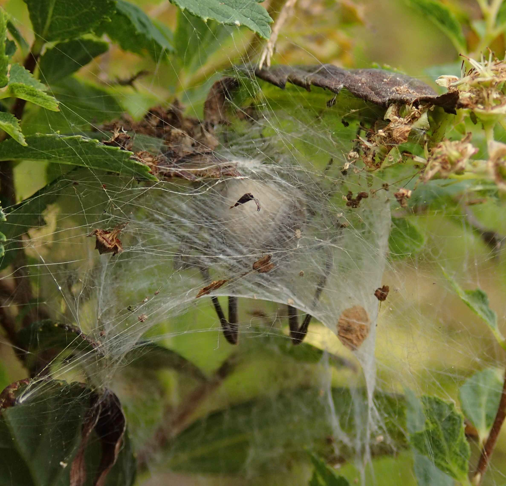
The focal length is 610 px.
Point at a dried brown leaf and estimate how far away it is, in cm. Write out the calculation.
Location: (360, 84)
Opposite edges: (257, 69), (457, 99)
Size in the image = √((457 - 257)² + (99 - 69)²) = 202 px
True size ≈ 3.1 cm
Depth = focal length × true size / size in the image = 610 × 3.1 / 202 = 9.4 cm
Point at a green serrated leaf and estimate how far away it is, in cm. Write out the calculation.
Location: (443, 438)
Opposite edges: (428, 397), (458, 480)
Size in the image = √((458 - 428)² + (480 - 397)²) = 88 px
True size ≈ 1.5 cm
Depth = focal length × true size / size in the image = 610 × 1.5 / 88 = 10.4 cm
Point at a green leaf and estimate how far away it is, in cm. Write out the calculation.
Location: (282, 430)
Opposite edges: (168, 450), (403, 410)
Size in the image = √((403 - 168)² + (450 - 410)²) = 238 px
True size ≈ 4.9 cm
Depth = focal length × true size / size in the image = 610 × 4.9 / 238 = 12.6 cm
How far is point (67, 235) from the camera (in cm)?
10.1
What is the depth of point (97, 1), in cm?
9.2
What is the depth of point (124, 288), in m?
0.105
